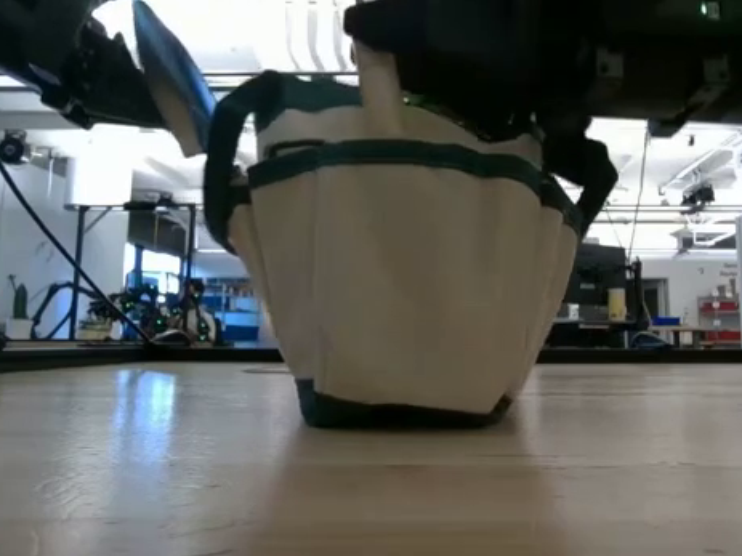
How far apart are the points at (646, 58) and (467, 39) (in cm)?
6.9
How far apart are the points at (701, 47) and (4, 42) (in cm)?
40.8
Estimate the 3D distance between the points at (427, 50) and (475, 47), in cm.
2.0
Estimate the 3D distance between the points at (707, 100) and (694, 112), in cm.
1.0
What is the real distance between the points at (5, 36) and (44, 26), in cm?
7.4
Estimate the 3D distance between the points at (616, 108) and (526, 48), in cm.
5.8
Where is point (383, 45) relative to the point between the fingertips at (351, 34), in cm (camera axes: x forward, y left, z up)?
-1.0, -1.4, -0.9
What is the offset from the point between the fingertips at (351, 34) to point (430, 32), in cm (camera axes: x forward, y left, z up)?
-2.0, -3.3, -0.9
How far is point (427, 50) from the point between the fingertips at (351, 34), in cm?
4.0
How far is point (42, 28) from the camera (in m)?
0.29
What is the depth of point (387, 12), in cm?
20.6
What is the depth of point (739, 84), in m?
0.21
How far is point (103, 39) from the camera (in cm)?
35.1
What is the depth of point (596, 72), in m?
0.19
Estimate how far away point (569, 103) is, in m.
0.22
